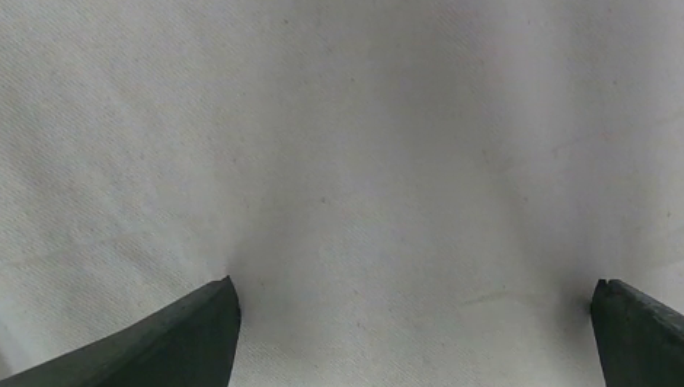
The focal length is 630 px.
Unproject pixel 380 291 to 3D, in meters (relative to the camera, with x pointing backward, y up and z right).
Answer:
(-0.155, -0.024, 0.010)

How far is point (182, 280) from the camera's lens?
157 millimetres

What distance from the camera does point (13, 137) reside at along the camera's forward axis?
0.501 ft

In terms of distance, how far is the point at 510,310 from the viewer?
154 millimetres

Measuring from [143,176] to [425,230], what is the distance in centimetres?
6.7

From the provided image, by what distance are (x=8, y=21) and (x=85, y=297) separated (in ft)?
0.212

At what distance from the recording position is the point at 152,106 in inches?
5.88

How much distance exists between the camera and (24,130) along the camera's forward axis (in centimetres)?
15.2

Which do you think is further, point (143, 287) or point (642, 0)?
point (143, 287)

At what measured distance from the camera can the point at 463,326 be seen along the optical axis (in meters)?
0.156

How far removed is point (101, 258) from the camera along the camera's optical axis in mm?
157

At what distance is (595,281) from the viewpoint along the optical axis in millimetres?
152

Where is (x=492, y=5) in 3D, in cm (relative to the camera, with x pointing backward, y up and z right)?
(-14.0, 4.2, 3.4)

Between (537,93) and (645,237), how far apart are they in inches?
1.80

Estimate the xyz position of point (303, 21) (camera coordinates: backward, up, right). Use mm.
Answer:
(-144, 38, -8)

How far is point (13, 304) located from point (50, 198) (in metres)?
0.029

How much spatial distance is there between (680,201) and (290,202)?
95 mm

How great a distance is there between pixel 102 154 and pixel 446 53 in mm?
82

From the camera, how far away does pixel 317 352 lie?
159 mm
